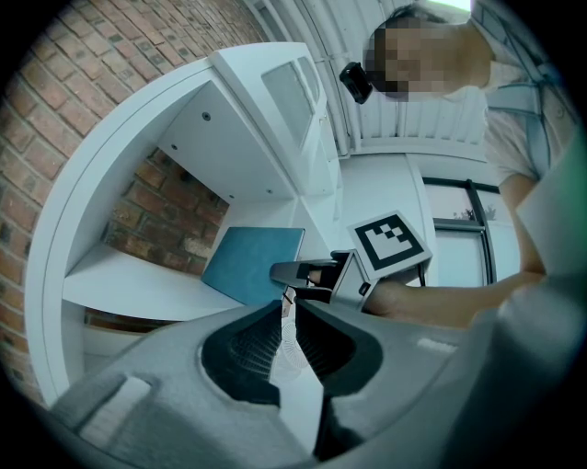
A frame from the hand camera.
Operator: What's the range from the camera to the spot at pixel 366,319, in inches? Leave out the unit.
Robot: 2.7
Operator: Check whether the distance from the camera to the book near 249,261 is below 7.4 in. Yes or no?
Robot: No
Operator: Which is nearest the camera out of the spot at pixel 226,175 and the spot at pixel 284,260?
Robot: spot at pixel 284,260
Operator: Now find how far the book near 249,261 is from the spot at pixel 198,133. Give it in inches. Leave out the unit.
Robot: 9.4
